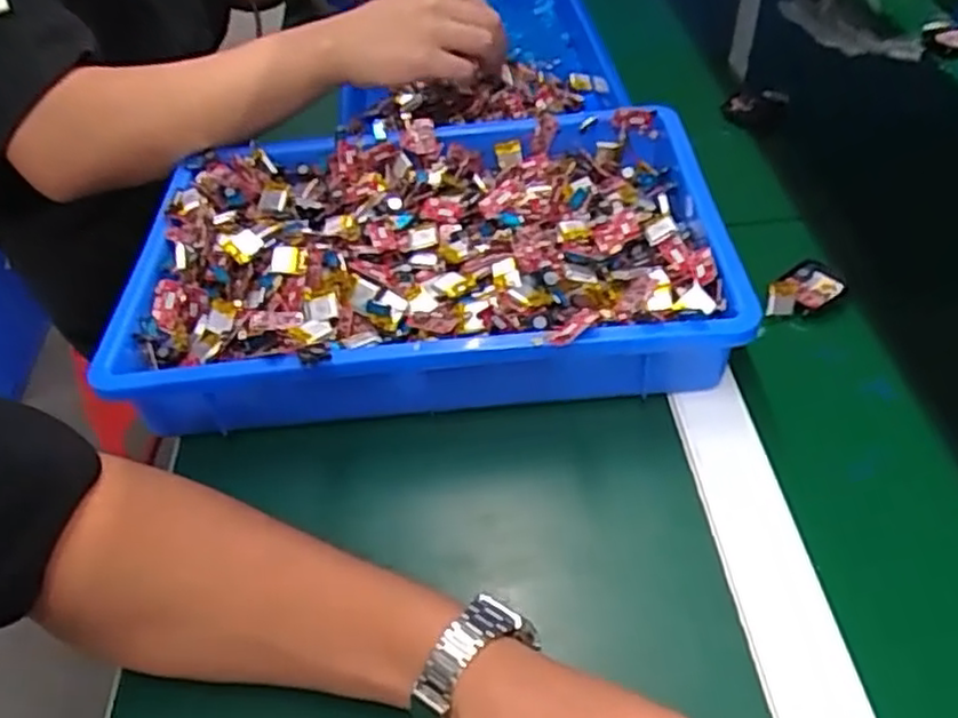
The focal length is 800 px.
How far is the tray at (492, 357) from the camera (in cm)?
53.4
